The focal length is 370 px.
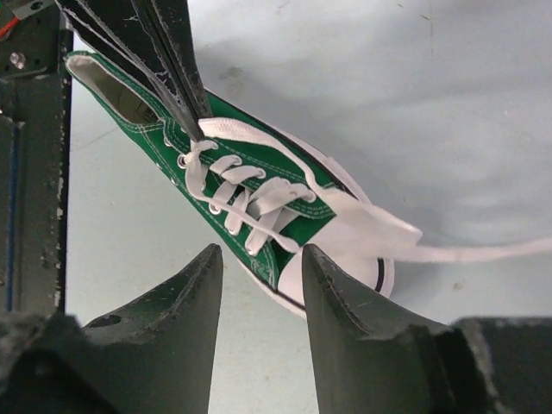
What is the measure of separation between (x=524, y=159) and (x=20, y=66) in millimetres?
433

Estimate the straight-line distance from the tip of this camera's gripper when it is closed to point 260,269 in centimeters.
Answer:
8.7

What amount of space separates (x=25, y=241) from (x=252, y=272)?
24.5 centimetres

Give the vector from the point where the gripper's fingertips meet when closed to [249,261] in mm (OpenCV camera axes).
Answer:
(-11, 17, 89)

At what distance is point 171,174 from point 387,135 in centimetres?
14.8

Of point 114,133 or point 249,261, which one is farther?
point 114,133

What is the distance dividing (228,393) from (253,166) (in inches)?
6.91

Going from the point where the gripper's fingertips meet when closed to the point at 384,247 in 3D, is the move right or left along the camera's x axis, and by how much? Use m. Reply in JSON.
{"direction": "right", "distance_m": 0.070}

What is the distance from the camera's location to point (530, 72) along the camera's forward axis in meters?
0.234

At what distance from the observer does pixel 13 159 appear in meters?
0.352

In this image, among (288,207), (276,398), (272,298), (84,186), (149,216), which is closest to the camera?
(288,207)

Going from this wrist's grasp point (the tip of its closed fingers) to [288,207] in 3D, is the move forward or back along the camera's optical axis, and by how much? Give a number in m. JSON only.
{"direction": "forward", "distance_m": 0.073}

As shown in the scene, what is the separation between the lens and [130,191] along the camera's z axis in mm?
315

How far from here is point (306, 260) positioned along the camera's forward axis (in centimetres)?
12.9

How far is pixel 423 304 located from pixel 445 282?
0.065 ft

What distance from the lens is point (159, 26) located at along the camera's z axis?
5.60 inches

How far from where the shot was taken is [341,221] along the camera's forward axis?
22.5 cm

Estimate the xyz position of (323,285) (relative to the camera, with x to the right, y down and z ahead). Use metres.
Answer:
(0.013, 0.021, 0.100)

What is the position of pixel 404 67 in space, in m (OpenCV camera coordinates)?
(0.087, -0.095, 0.256)

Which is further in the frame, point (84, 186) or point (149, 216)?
point (84, 186)

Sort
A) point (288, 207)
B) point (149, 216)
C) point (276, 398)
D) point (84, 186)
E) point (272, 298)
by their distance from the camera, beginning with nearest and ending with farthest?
point (288, 207), point (272, 298), point (276, 398), point (149, 216), point (84, 186)

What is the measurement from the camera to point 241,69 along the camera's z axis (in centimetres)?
29.1

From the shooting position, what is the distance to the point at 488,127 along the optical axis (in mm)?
239

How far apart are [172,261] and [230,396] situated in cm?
11.3

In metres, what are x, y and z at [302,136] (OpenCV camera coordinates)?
(0.019, -0.051, 0.274)

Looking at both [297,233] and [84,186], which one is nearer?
[297,233]

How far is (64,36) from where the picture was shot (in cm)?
34.6
